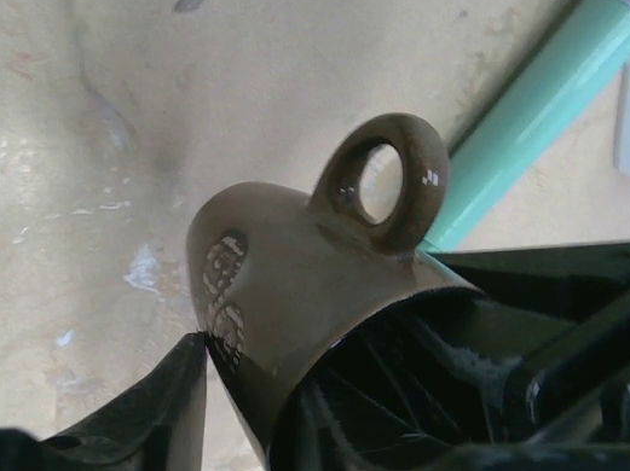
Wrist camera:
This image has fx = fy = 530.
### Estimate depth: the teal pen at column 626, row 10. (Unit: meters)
0.224 m

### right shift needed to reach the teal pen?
yes

